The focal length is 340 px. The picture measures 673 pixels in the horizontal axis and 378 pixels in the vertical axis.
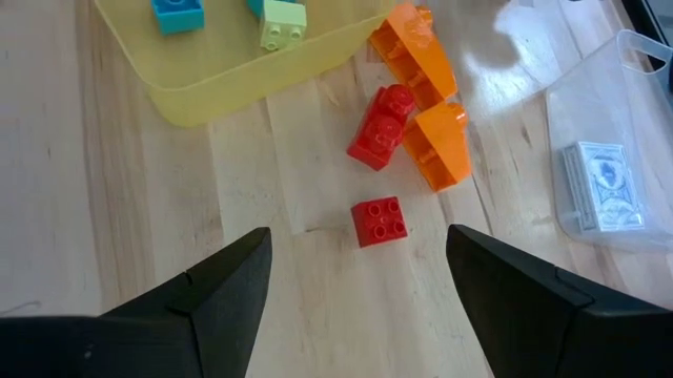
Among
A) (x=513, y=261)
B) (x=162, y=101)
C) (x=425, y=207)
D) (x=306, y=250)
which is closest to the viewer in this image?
(x=513, y=261)

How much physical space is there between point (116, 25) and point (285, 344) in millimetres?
257

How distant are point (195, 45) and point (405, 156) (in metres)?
0.190

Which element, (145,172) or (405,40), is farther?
(405,40)

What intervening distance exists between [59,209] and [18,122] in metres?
0.062

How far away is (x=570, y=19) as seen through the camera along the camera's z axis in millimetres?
434

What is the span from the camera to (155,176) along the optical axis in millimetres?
228

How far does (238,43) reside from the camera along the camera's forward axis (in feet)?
0.899

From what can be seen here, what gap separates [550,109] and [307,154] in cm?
27.9

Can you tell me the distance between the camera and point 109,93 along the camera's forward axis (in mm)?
233

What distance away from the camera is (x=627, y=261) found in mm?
346

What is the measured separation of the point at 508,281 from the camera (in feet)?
0.248

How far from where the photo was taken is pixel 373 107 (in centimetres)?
27.6

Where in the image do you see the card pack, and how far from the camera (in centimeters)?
(608,184), 33.3 centimeters

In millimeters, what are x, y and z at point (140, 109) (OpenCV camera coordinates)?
(-135, -54, 237)

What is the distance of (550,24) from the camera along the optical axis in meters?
0.417

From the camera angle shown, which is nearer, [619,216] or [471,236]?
[471,236]

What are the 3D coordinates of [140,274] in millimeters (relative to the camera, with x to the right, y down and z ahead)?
(-119, 54, 209)

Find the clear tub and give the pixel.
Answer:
[631, 72]
